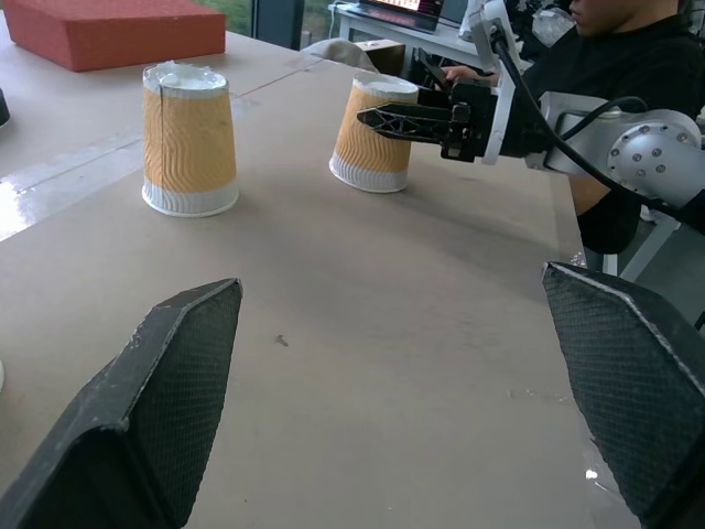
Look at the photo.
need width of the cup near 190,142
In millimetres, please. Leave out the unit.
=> 57
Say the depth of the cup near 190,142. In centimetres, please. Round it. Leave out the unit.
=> 28
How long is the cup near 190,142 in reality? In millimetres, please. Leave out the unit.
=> 100
